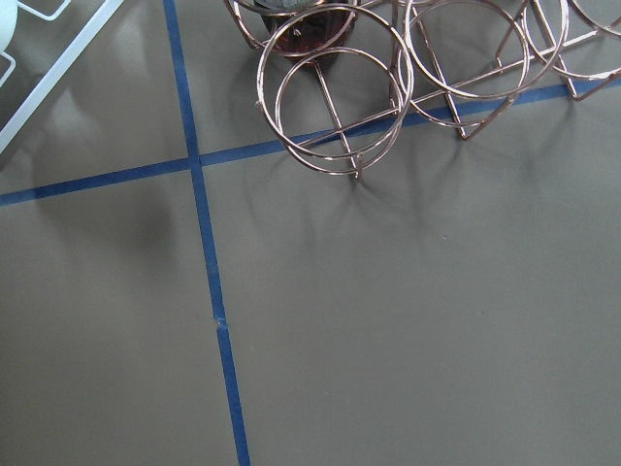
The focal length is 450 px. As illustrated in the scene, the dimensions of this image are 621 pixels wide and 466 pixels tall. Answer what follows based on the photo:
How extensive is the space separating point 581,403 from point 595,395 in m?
0.01

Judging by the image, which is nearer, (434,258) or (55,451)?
(434,258)

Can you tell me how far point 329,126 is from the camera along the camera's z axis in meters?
0.37

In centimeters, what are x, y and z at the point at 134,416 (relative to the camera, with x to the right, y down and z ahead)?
(-14.9, 15.2, 38.1)

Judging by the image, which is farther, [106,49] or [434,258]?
[106,49]

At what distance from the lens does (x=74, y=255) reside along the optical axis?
388 mm

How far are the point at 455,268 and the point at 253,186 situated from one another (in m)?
0.17

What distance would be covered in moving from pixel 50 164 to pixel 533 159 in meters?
0.40

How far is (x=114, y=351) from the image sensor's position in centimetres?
38.3

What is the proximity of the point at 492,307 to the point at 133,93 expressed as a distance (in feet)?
1.13

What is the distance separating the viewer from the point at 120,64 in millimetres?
387

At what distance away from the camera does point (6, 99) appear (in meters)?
0.39

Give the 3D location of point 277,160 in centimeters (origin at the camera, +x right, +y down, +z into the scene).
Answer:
(-2.8, -6.2, 37.2)

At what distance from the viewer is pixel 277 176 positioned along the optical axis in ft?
1.22

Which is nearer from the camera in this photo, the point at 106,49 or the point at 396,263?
the point at 396,263

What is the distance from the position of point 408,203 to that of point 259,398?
0.20m

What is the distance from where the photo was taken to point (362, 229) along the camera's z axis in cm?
36.4

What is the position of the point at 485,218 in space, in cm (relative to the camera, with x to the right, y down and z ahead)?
(13.7, -1.3, 35.4)

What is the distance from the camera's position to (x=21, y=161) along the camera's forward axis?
395mm

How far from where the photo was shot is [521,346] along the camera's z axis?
349mm

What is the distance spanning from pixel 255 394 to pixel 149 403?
3.59 inches
